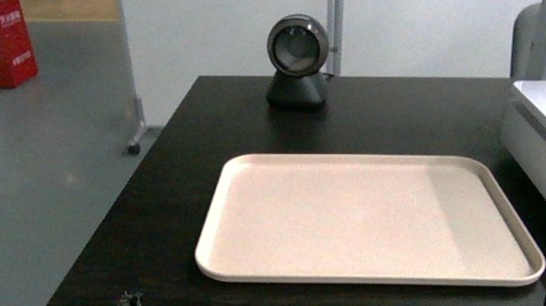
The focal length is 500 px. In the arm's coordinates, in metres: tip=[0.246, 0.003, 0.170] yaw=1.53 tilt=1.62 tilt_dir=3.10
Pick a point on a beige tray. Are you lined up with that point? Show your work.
Beige tray: pixel (377, 220)
Going straight down, the gripper lands: below the image
Gap right in the image ≈ 0.076 m
Gap up in the image ≈ 0.352 m
Image right, in the arm's axes = (cos(yaw), sin(yaw)) = (cos(1.53), sin(1.53)) = (0.041, 0.999)
Image up, in the arm's axes = (-sin(yaw), cos(yaw)) = (-0.999, 0.041)
Move = gap right × image right + gap up × image up = 0.076 × (0.041, 0.999) + 0.352 × (-0.999, 0.041) = (-0.349, 0.090) m
Goal = tip + move = (0.246, 0.003) + (-0.349, 0.090) = (-0.103, 0.093) m
Distance to move = √((-0.349)² + 0.090²) = 0.360 m
Lined up (within 0.02 m)? 0.360 ≥ 0.02, so no
